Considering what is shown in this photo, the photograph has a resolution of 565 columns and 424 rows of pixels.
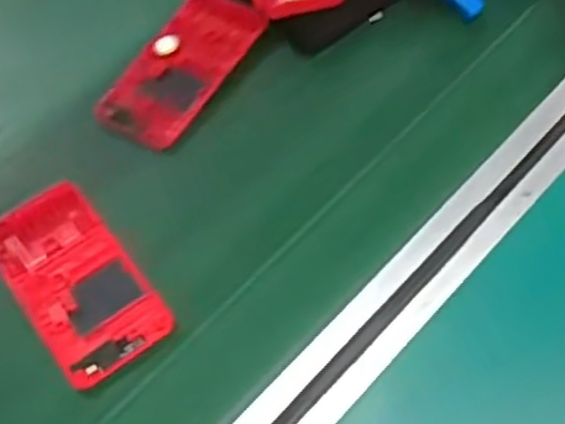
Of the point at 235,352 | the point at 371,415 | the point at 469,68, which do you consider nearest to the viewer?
the point at 371,415

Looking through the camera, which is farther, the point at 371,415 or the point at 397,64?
the point at 397,64

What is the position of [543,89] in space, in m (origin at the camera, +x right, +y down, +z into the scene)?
(0.159, -0.075, 0.497)

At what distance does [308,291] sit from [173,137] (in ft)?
0.44

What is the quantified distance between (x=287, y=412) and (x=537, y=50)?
27.7cm

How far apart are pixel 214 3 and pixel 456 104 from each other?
18.3 cm

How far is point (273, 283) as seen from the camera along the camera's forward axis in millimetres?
464

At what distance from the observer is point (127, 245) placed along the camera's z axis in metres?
0.48

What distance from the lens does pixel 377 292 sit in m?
0.45

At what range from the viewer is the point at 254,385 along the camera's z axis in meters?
0.45

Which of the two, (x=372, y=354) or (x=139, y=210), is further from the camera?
(x=139, y=210)

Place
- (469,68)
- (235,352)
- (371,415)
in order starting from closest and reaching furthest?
(371,415) < (235,352) < (469,68)

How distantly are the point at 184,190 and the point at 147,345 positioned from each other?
3.87 inches

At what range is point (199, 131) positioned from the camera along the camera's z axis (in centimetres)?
52.1

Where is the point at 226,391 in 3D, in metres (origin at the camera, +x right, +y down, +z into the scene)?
(-0.030, 0.096, 0.445)

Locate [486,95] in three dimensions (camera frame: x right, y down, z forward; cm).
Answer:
(12.5, -7.1, 50.4)

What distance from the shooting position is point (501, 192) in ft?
1.53

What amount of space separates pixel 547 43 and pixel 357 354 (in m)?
0.24

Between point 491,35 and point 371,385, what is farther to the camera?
point 491,35

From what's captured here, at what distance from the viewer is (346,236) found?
470mm

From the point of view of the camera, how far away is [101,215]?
0.49 m

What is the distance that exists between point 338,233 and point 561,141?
14.3cm

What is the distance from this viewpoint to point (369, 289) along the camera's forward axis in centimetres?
45.3
